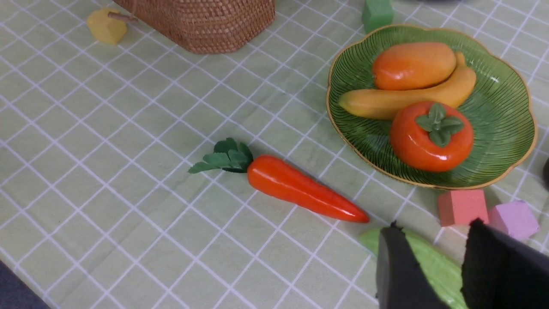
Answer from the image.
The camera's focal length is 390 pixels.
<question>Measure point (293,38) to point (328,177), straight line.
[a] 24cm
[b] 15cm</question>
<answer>[a] 24cm</answer>
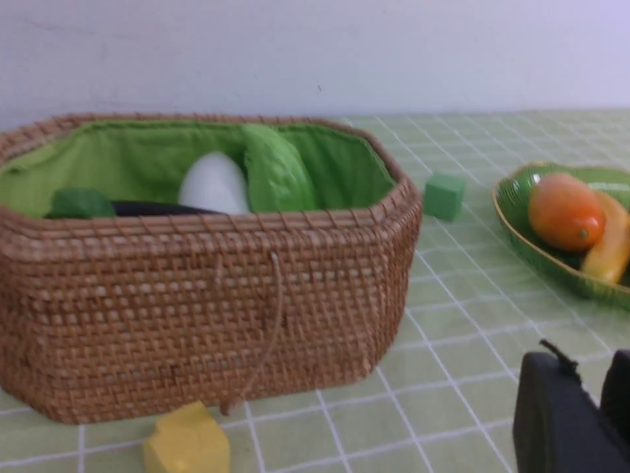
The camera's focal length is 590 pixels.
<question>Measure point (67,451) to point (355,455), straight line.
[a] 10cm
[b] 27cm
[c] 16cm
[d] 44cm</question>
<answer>[c] 16cm</answer>
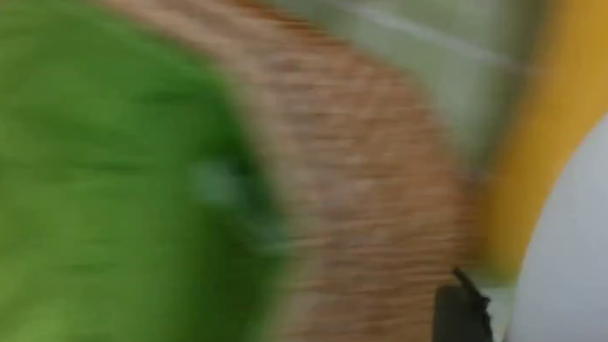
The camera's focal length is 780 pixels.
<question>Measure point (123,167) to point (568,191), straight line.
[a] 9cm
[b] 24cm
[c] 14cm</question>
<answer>[b] 24cm</answer>
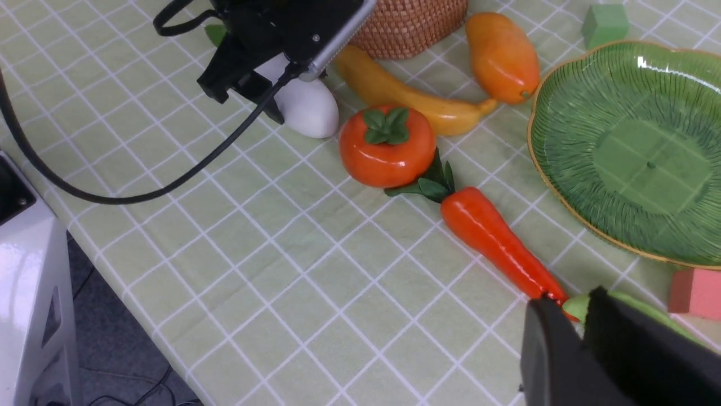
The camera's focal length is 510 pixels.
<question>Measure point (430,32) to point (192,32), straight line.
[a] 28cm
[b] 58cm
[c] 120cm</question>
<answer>[a] 28cm</answer>
